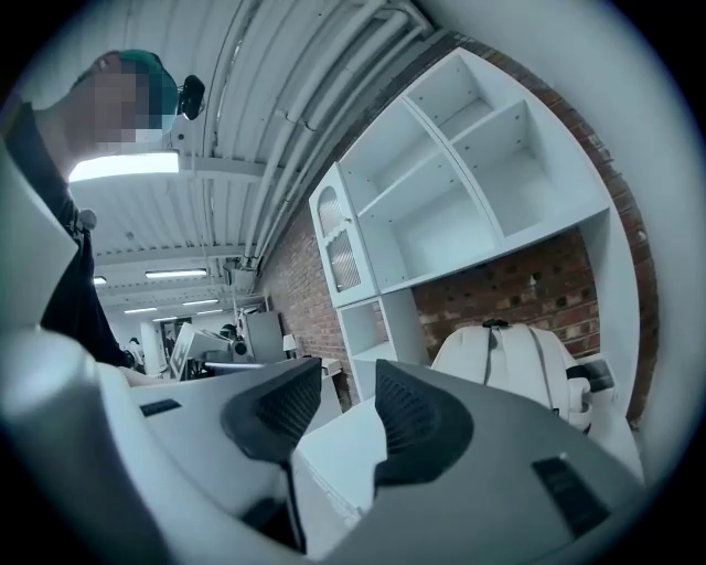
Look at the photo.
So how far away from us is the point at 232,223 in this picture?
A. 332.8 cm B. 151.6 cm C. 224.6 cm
C.
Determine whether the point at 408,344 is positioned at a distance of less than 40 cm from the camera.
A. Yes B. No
B.
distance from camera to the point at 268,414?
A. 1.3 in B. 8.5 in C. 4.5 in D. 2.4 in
D.
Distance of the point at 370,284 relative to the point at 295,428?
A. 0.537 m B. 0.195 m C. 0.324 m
A.
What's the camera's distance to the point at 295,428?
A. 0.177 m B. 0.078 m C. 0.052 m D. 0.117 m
B.
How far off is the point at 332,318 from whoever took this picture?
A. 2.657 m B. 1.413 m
B.
